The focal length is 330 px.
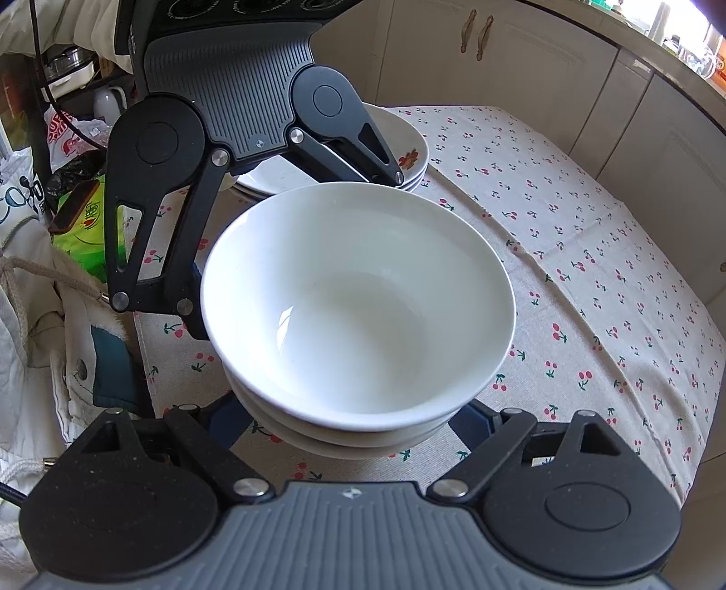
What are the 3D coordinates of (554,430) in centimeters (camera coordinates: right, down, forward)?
(5.6, 3.3, 7.8)

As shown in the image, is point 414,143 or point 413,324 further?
point 414,143

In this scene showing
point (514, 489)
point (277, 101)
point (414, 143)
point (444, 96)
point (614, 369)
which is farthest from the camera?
point (444, 96)

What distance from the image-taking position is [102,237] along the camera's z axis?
498 mm

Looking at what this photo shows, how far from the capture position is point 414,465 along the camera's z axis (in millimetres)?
160

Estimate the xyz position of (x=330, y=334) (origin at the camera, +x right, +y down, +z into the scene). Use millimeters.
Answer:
(-9, 9, 137)

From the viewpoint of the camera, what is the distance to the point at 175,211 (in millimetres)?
245

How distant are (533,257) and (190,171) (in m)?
0.261

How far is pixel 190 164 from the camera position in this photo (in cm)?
11.5

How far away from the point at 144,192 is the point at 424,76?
1.062 metres

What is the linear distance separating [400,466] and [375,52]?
4.291ft

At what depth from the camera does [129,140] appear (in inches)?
3.88

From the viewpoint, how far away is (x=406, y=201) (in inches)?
5.46

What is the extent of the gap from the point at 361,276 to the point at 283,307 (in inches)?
1.46

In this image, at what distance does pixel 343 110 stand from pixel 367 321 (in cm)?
11.1

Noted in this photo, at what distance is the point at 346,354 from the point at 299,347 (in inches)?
0.74

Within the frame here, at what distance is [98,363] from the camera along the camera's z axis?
17.1 cm

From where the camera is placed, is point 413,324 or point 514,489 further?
point 413,324

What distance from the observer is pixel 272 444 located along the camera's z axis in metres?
0.159

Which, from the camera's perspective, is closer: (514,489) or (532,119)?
(514,489)

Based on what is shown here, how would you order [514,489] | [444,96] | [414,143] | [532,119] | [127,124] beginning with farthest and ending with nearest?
[444,96] → [532,119] → [414,143] → [127,124] → [514,489]

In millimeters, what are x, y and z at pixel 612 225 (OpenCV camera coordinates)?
(329, -109, 324)

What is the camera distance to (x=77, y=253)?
1.581 ft
